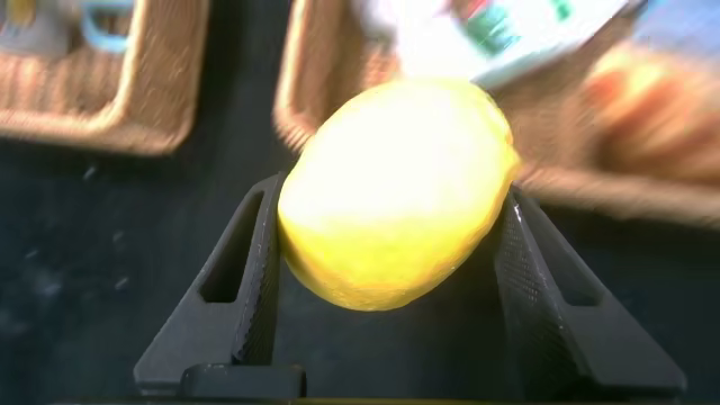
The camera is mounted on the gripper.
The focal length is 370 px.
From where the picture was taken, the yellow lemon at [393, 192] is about 10 centimetres away.
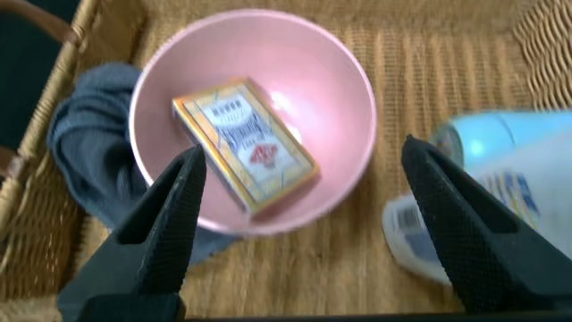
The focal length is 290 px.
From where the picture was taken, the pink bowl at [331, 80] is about 22 centimetres away.
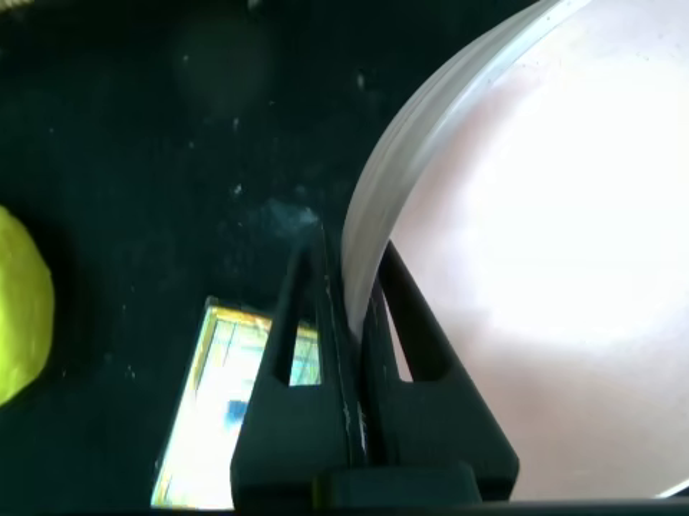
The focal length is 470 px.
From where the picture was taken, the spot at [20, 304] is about 14 centimetres away.
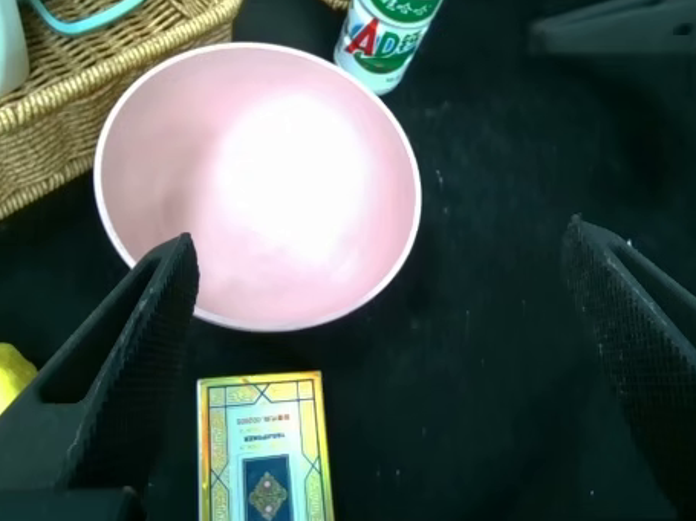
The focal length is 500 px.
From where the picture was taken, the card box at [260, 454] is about 23 centimetres away.
